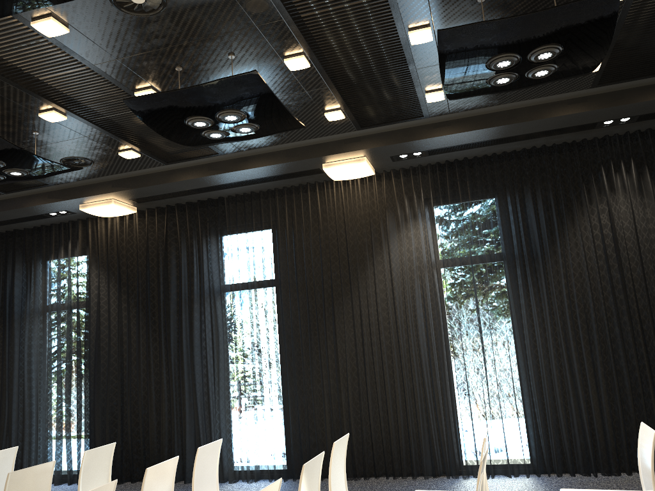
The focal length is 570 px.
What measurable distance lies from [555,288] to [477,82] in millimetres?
2816

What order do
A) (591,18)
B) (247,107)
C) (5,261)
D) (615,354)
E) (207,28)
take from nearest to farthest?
(591,18)
(207,28)
(247,107)
(615,354)
(5,261)

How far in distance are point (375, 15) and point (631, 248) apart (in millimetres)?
3850

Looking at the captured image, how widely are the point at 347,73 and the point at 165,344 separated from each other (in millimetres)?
4296

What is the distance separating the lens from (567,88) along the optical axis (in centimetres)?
528

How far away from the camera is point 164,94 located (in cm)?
401

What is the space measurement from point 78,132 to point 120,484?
443cm

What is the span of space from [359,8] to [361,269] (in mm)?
3459

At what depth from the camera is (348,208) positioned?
6828 millimetres

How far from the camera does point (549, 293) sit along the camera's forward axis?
6.09m

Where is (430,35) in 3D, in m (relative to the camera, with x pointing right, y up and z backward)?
(0.74, 1.51, -4.08)

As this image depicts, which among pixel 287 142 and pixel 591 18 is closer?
pixel 591 18

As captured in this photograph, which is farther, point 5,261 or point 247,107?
point 5,261

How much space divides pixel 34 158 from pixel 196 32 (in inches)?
79.2

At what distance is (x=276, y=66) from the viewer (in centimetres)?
444

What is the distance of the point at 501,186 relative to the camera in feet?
20.7

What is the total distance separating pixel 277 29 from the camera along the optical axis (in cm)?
392

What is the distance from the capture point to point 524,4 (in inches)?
152

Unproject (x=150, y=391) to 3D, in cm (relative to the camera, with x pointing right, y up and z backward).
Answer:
(-220, -182, -705)

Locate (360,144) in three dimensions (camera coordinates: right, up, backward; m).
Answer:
(0.35, 1.07, -6.04)

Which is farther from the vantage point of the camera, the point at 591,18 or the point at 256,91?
the point at 256,91

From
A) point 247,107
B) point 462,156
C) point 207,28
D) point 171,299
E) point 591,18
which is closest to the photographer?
point 591,18

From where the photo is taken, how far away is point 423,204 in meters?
6.46
